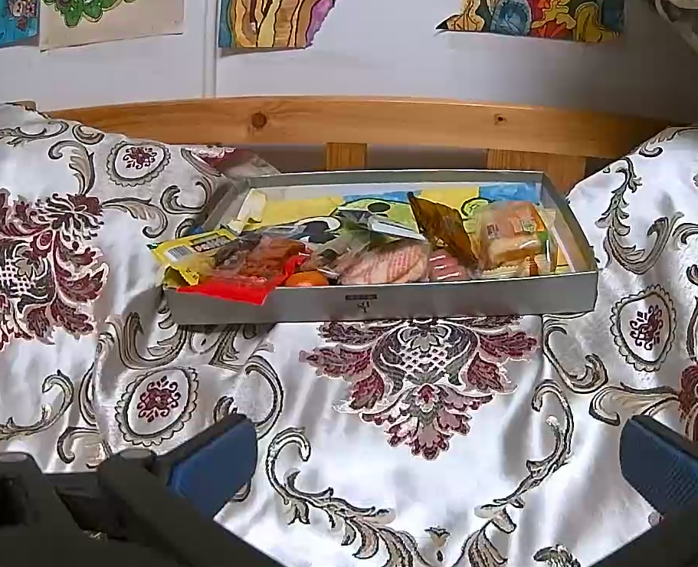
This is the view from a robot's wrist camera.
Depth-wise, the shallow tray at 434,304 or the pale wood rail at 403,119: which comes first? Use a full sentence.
Looking at the shallow tray at 434,304 and the pale wood rail at 403,119, the camera sits closer to the shallow tray.

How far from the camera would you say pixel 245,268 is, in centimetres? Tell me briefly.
The camera is separated from pixel 245,268 by 45.7 centimetres.

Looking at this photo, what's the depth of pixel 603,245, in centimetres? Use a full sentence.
The estimated depth of pixel 603,245 from the camera is 47.2 centimetres.

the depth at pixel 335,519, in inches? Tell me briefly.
Pixel 335,519 sits 12.0 inches from the camera.

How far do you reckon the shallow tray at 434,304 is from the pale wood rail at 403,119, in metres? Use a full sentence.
The pale wood rail at 403,119 lies at a distance from the shallow tray at 434,304 of about 0.290 metres.

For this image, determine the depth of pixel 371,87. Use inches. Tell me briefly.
From the lens, pixel 371,87 is about 27.1 inches away.

